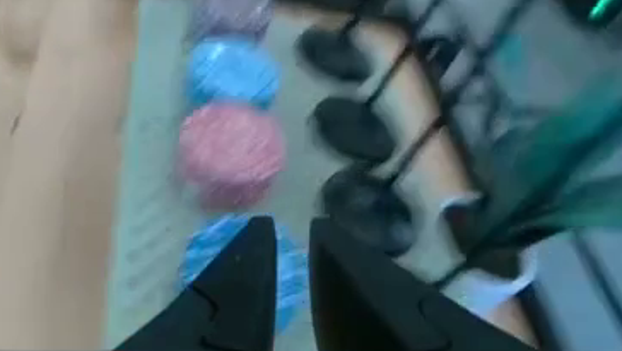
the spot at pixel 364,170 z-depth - 38.3 centimeters.
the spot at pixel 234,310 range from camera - 6.8 centimeters.
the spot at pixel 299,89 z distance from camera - 42.9 centimeters.
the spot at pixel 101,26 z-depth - 58.9 centimeters.
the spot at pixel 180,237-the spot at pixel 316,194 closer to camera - The spot at pixel 180,237.
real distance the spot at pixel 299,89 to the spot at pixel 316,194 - 10.1 centimeters.
